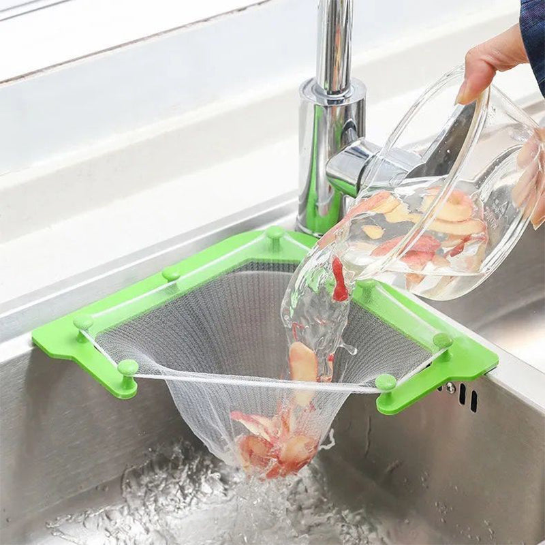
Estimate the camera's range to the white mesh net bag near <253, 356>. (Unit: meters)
Around 0.922 m.
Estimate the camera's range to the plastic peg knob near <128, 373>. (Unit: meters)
Around 0.824 m.
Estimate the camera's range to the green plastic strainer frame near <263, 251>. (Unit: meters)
Around 0.929 m.
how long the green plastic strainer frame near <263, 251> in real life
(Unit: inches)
around 10.1 in
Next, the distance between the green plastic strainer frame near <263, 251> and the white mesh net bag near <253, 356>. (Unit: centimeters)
Around 6.4 cm.
